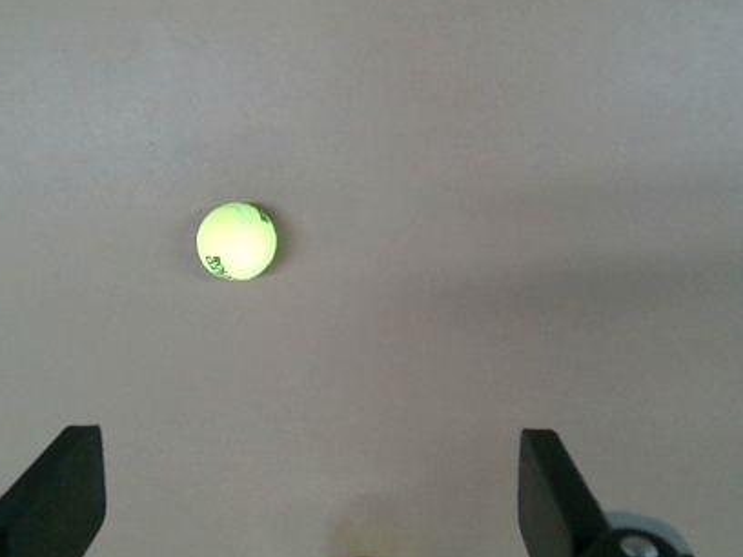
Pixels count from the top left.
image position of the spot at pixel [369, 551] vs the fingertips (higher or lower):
lower
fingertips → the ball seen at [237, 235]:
17.4 inches
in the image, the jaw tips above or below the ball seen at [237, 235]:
below
